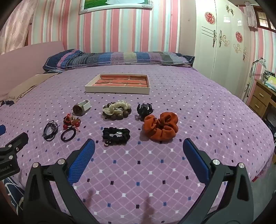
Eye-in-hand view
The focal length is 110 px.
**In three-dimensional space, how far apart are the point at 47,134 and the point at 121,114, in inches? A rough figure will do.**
approx. 10 in

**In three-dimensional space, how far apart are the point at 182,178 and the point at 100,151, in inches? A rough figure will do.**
approx. 8 in

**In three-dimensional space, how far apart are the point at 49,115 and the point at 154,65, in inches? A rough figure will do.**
approx. 46 in

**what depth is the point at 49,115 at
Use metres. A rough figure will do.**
approx. 0.32 m

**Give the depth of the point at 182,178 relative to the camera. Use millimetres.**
approx. 176 mm

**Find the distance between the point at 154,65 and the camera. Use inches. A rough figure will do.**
approx. 46 in

